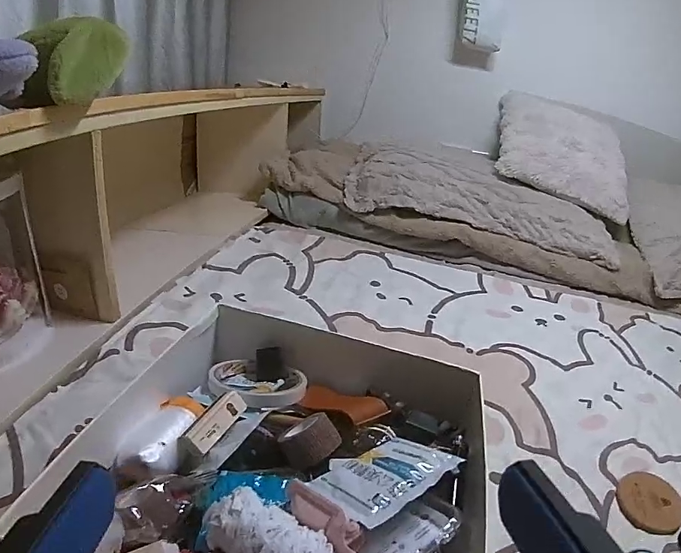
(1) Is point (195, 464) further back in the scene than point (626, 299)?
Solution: Nope.
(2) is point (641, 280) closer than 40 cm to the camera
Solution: Nope.
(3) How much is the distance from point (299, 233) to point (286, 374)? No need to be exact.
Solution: 57 cm.
